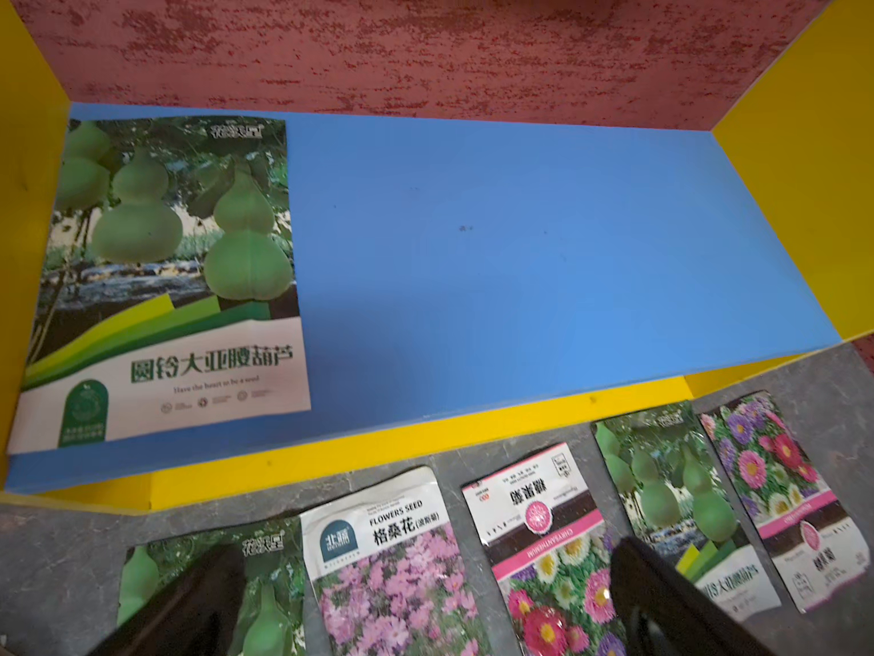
The move that takes the tool tip to the blue board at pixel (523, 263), in its own frame, is 2 inches to the right, 1 inch up and 7 inches forward.
The range from the camera to the hollyhock bag at pixel (382, 553) is 11 inches.
